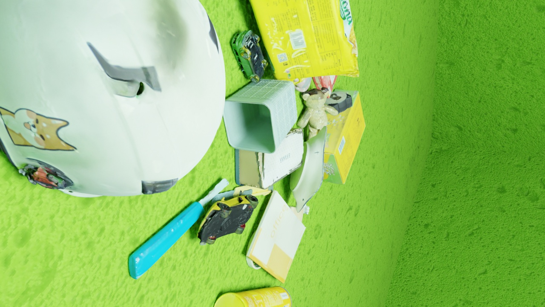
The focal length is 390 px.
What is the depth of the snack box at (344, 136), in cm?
105.7
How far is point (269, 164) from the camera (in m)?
0.707
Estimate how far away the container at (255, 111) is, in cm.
66.0
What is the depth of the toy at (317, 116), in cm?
91.1
